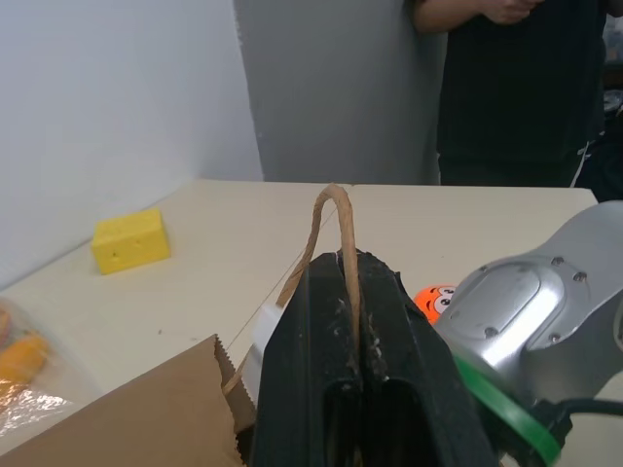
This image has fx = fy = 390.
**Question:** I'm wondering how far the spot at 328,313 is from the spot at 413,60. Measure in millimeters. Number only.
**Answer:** 987

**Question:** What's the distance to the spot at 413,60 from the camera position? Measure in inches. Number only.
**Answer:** 36.1

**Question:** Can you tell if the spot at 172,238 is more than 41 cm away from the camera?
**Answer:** Yes

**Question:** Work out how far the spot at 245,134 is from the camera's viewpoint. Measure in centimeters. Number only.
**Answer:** 100.1

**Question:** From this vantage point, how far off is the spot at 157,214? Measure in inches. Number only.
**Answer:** 23.5

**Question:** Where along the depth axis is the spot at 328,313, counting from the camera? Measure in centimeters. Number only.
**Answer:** 6.5

